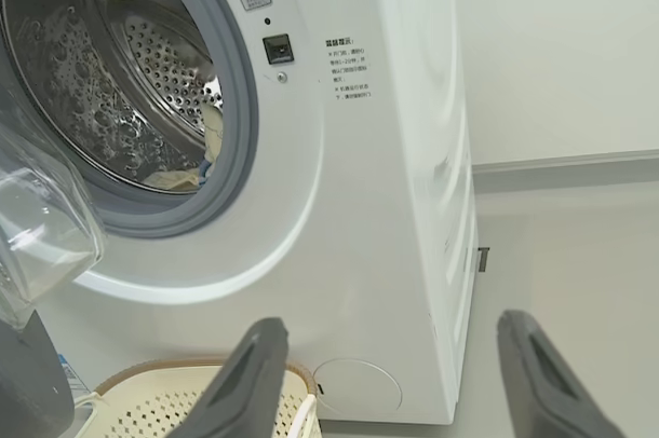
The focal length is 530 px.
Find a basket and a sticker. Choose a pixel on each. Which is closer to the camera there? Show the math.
Basket: pixel (143, 399), depth ≈ 65.4 cm
Sticker: pixel (349, 70), depth ≈ 40.5 cm
Depths: 40.5 < 65.4
Closer to the camera: sticker
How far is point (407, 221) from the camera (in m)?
0.472
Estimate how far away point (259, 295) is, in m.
0.565
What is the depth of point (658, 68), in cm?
95.5
